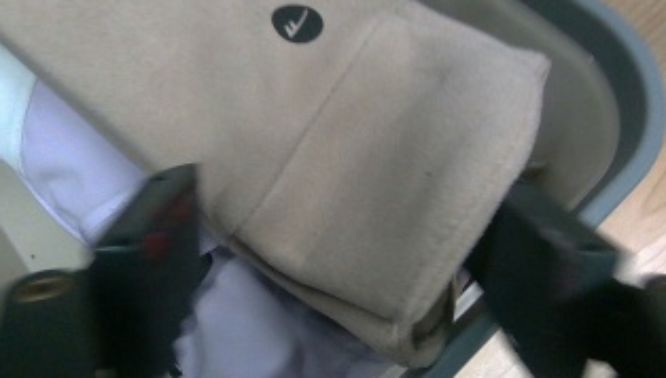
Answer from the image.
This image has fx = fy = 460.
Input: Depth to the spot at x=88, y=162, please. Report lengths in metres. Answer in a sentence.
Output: The spot at x=88, y=162 is at a depth of 0.120 m.
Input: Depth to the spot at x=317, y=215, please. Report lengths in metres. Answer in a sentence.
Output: The spot at x=317, y=215 is at a depth of 0.092 m.
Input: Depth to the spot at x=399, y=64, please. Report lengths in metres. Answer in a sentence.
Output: The spot at x=399, y=64 is at a depth of 0.102 m.
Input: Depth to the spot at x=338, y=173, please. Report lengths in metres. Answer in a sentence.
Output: The spot at x=338, y=173 is at a depth of 0.094 m.
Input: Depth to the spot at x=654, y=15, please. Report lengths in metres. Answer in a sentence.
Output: The spot at x=654, y=15 is at a depth of 0.238 m.
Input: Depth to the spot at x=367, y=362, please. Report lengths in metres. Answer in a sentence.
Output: The spot at x=367, y=362 is at a depth of 0.117 m.
